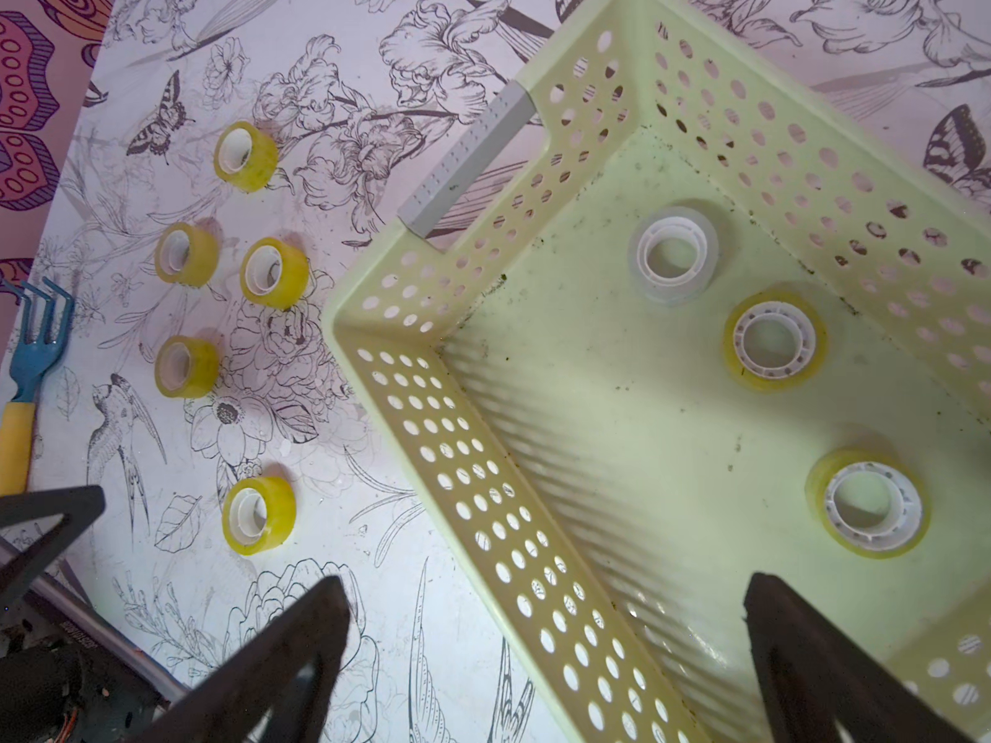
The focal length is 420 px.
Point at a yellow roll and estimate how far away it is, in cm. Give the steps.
Location: (259, 501)
Opposite edges: (222, 515), (295, 515)
Apparent size = 295 − 222 = 73 px
Real size ≈ 5.2 cm
Depth = focal length × real size ÷ apparent size = 420 × 5.2 ÷ 73 = 29.9 cm
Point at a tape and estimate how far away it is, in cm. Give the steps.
Location: (276, 269)
Opposite edges: (242, 264), (307, 281)
Apparent size = √((307 − 242)² + (281 − 264)²) = 67 px
Real size ≈ 5.3 cm
Depth = focal length × real size ÷ apparent size = 420 × 5.3 ÷ 67 = 33.2 cm
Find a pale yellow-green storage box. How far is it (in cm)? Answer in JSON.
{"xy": [606, 473], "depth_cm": 23.6}
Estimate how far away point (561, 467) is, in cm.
24.4
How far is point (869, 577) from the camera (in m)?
0.195
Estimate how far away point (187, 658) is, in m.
0.315
